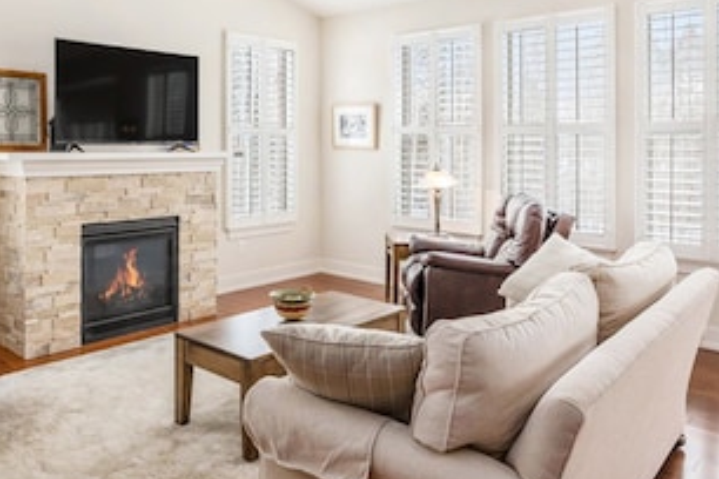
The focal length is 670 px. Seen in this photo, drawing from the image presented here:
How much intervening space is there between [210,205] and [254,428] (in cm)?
342

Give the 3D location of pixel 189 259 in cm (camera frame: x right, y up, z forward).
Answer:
(-134, -14, 520)

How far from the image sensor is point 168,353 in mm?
4430

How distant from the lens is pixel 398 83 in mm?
6253

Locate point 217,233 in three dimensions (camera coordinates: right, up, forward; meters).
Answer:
(-1.22, 0.07, 5.62)

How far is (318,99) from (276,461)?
5.19 metres

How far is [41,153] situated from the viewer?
4.22 m

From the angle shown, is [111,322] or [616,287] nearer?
[616,287]

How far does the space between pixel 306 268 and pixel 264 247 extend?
0.63m

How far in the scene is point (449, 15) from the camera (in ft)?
19.1

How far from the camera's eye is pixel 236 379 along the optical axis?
3.07 meters

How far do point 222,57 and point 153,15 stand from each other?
75 centimetres

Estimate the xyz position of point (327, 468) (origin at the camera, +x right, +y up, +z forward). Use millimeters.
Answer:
(-99, -616, 1954)

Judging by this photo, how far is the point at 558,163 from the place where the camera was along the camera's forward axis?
17.7ft

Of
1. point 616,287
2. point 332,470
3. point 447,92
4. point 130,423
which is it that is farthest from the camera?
point 447,92

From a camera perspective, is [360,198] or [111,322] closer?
[111,322]

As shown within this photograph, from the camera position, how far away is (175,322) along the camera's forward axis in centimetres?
512

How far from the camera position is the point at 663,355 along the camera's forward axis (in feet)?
7.98

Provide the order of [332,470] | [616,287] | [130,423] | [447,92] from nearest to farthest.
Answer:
[332,470] < [616,287] < [130,423] < [447,92]

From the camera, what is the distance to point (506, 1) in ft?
18.0

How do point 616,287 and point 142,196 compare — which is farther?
point 142,196

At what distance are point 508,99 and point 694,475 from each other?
3.25m

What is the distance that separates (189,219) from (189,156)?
1.64 ft
